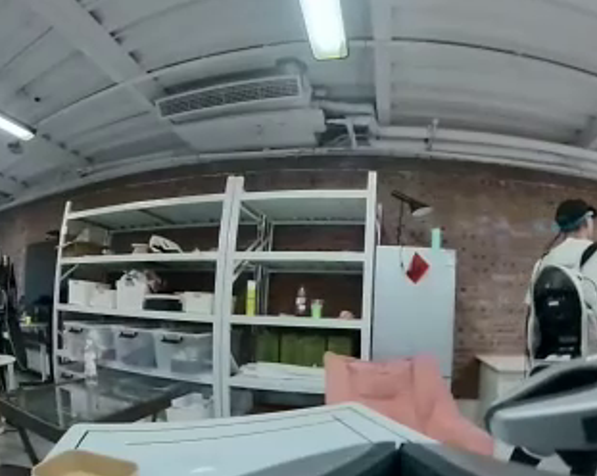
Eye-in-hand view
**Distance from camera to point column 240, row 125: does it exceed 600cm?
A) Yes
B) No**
B

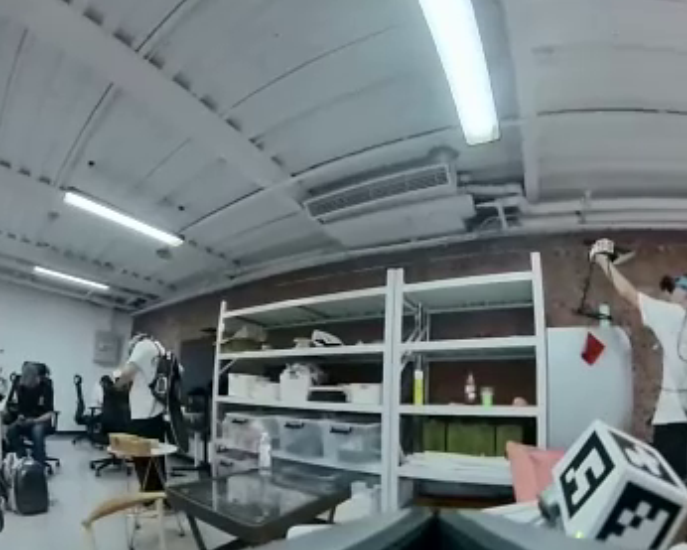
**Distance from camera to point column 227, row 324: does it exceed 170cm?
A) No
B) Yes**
B

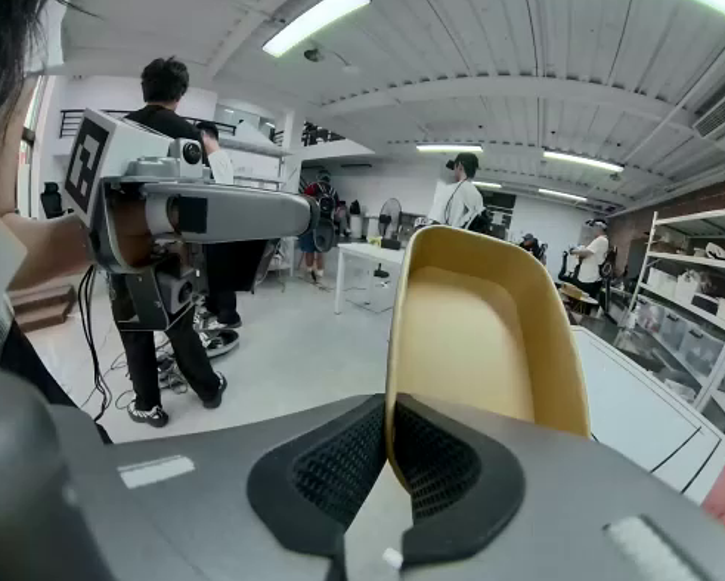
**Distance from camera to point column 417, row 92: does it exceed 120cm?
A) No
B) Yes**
B

